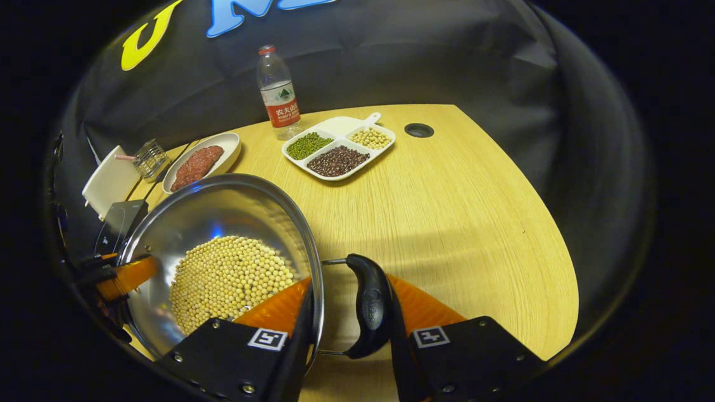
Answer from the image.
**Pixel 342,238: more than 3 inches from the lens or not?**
yes

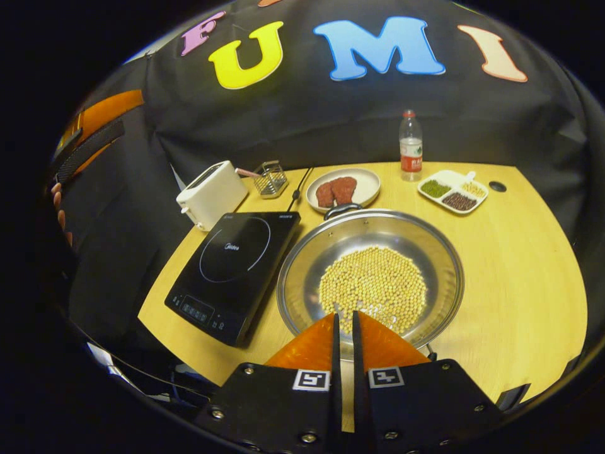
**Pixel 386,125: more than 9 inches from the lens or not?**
yes

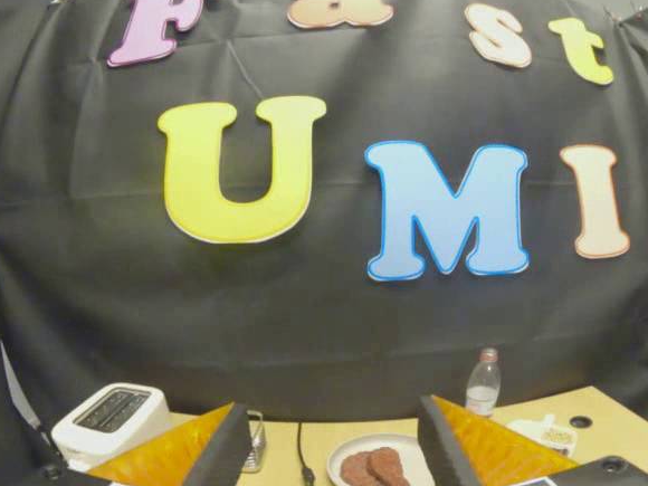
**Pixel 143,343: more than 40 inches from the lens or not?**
no

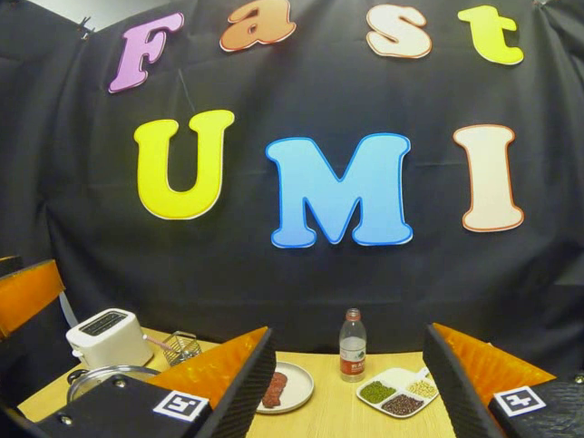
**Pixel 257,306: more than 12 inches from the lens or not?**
yes

